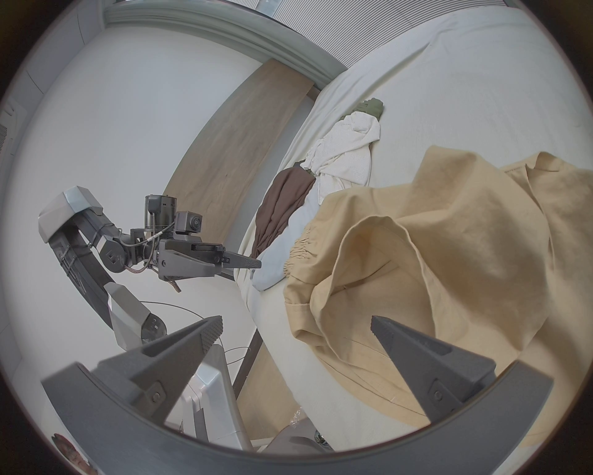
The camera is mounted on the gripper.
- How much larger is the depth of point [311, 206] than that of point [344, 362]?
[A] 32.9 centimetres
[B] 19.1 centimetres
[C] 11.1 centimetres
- B
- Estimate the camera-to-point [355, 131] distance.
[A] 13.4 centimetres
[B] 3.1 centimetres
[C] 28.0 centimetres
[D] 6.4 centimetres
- C
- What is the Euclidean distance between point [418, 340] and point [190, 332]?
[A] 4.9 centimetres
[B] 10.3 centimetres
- B
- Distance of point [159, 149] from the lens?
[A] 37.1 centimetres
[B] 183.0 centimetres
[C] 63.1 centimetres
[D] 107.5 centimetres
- C
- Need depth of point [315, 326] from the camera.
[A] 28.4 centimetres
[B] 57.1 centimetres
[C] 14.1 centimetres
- C
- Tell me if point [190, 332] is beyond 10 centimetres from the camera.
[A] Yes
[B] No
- B
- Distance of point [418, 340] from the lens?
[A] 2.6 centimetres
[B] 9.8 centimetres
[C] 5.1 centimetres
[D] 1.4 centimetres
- C
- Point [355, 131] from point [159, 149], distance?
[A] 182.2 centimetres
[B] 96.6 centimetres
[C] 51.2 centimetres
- B
